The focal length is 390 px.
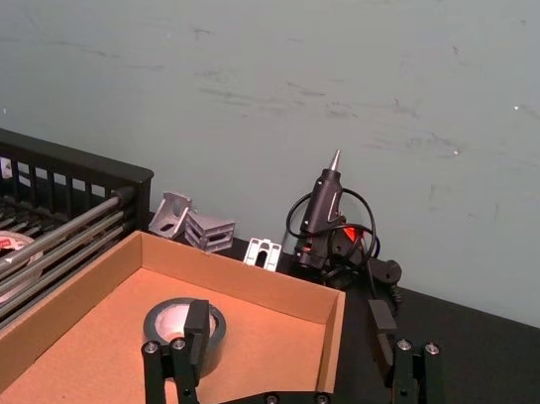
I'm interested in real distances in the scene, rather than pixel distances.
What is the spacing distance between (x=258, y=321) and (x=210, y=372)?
0.068 metres

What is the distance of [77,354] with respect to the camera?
0.919ft

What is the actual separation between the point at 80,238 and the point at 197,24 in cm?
24.7

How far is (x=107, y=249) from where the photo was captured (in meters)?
0.346

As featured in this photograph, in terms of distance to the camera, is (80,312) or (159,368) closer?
(159,368)

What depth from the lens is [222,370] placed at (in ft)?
0.939

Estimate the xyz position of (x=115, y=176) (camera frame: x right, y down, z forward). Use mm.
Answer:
(-143, -23, 362)

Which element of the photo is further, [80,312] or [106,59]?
[106,59]

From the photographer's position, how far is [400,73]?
0.360 meters

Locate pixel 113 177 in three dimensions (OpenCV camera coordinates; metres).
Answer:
(-0.145, -0.023, 0.363)

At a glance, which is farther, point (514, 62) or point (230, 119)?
point (230, 119)

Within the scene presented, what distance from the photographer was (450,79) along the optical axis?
0.350 meters

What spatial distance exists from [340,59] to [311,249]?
185 millimetres

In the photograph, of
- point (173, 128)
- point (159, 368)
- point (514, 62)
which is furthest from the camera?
point (173, 128)

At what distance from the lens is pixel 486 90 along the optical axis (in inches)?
13.53

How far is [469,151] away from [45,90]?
50.1cm

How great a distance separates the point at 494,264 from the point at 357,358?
0.186 m

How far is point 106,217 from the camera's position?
33.9 centimetres

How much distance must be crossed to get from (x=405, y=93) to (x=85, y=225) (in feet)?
1.023

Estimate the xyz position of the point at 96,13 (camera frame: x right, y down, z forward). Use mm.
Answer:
(-195, -213, 435)

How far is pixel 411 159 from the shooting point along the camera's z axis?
384mm

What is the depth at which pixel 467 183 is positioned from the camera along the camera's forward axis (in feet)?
1.233

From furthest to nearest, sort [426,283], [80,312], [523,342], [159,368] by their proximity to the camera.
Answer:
[426,283] → [523,342] → [80,312] → [159,368]
